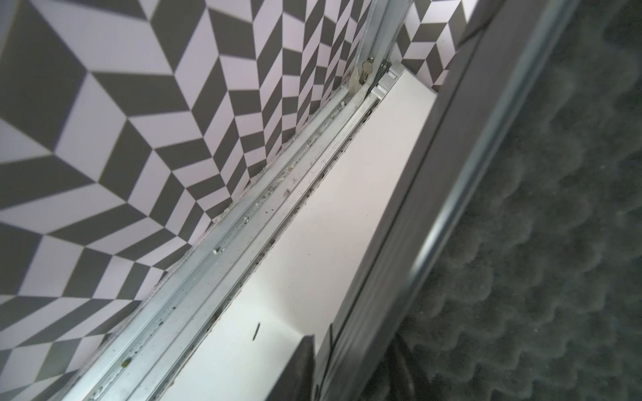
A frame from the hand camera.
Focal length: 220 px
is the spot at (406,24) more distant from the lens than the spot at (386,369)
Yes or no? yes
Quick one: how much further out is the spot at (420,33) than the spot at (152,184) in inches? The spot at (420,33) sits 5.4 inches further back.
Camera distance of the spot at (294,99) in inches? The spot at (294,99) sits about 8.5 inches away.
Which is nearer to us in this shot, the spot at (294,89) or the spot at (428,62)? Looks like the spot at (294,89).
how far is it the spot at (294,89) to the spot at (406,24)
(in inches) I get 6.8 inches.
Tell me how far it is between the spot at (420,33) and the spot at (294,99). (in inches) roughly 7.0 inches
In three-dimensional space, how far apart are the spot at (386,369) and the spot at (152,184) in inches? That's roughly 5.8 inches.
